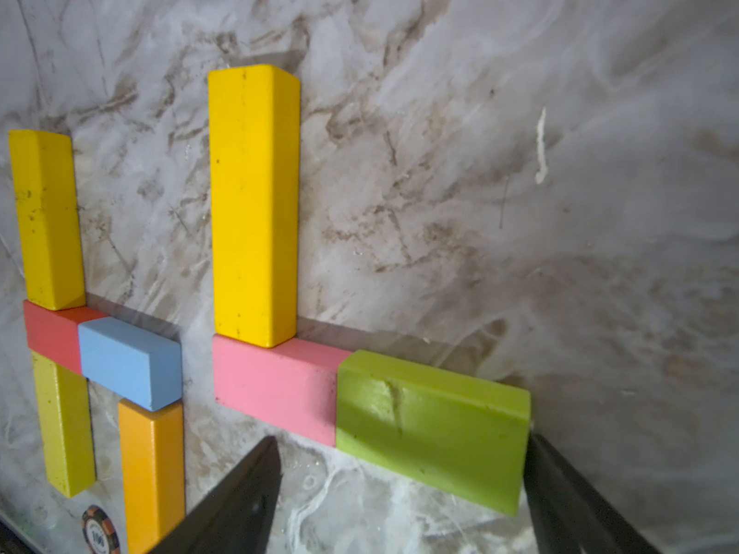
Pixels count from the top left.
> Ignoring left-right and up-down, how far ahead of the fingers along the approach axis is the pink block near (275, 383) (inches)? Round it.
Approx. 1 inch
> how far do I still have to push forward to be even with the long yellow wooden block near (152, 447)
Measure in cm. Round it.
Approx. 4 centimeters
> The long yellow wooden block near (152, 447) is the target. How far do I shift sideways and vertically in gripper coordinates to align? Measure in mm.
Left: 123 millimeters, then down: 50 millimeters
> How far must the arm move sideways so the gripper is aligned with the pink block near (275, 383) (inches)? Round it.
Left: 2 inches
